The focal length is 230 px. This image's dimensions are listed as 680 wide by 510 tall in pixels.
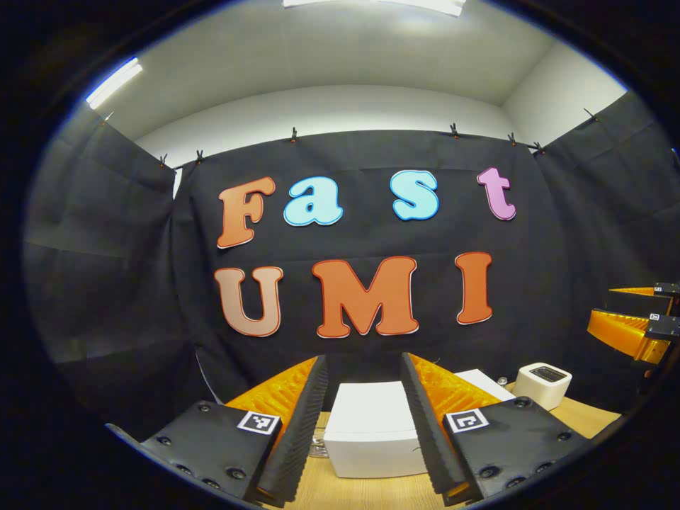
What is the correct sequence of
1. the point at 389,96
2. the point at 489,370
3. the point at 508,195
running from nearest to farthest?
the point at 489,370 → the point at 508,195 → the point at 389,96

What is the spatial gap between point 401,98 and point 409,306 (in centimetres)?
137.4

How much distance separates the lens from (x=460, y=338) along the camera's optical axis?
68.3 cm

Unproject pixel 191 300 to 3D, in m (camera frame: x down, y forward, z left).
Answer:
(0.218, 0.815, 0.651)

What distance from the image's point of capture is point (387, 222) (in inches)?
30.62

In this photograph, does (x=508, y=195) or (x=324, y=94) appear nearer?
(x=508, y=195)

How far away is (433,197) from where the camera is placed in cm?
77.1

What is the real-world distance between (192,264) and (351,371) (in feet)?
2.69

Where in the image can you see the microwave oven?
(369,432)

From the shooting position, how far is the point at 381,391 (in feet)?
1.50

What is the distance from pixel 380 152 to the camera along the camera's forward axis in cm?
84.7

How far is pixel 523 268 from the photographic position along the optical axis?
0.68m

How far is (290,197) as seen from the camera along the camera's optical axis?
829 millimetres

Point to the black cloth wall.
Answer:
(117, 283)

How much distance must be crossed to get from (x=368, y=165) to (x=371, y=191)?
144 millimetres

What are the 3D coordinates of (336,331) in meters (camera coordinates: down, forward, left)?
(0.295, 0.727, 0.017)

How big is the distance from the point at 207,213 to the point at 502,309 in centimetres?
128.3

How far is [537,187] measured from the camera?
0.72m

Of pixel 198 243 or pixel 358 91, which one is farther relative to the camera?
pixel 358 91

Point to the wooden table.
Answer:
(365,492)
